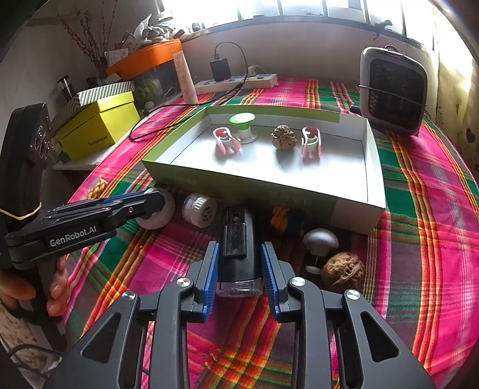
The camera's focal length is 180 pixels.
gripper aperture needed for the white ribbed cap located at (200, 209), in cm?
2.9 centimetres
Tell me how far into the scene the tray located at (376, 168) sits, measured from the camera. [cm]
12.8 centimetres
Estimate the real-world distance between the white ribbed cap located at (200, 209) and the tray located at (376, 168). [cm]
15.7 centimetres
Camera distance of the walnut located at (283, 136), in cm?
18.6 centimetres
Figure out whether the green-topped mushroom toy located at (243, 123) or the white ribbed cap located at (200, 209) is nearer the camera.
the white ribbed cap
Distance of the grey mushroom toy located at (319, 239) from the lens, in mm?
109 millimetres
